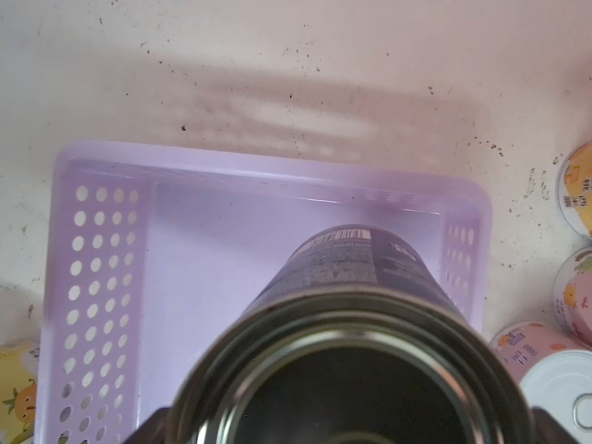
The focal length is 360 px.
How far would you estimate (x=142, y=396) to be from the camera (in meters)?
0.328

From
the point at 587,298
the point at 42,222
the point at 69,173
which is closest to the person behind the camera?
the point at 587,298

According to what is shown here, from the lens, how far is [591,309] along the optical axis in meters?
0.201

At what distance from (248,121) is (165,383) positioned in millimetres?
211

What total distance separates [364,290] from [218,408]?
0.043m

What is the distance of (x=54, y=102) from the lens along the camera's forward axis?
339 millimetres

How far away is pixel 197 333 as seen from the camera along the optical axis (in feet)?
1.031

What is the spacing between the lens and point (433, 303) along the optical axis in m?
0.080

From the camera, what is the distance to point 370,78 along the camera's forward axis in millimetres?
280

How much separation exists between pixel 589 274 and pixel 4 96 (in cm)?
47.2

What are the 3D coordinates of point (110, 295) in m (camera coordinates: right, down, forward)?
(-0.130, 0.050, 0.291)

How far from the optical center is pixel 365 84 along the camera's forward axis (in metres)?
0.281

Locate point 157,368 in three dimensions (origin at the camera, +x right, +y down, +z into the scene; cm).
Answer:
(-10.9, 11.2, 32.3)

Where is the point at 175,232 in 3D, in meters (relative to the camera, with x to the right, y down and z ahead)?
(-0.094, 0.007, 0.317)

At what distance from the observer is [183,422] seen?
90 millimetres

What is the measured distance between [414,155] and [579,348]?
6.48 inches

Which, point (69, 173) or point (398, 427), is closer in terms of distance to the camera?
point (398, 427)

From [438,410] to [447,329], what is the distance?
0.060 ft

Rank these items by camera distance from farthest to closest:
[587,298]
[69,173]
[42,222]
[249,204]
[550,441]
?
[42,222], [249,204], [69,173], [587,298], [550,441]

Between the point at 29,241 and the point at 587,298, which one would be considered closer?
the point at 587,298

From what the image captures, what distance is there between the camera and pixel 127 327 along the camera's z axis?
1.023 ft

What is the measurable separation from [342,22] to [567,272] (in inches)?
9.72

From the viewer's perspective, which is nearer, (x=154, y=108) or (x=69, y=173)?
(x=69, y=173)
